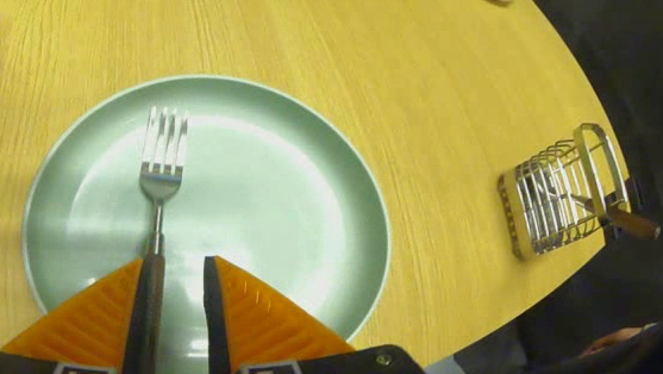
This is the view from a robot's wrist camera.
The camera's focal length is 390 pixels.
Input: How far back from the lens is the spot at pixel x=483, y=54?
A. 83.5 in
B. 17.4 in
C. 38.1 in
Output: B. 17.4 in
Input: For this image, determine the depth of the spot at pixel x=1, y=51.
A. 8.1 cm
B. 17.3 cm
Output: B. 17.3 cm
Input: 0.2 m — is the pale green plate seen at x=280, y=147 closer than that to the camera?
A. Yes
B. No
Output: B. No
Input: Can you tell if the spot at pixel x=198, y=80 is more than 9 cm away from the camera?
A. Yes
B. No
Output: A. Yes
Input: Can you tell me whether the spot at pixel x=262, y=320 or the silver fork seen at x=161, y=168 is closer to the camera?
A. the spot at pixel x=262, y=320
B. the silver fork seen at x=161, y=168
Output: A. the spot at pixel x=262, y=320
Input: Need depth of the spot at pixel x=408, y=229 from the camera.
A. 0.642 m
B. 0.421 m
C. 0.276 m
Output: C. 0.276 m
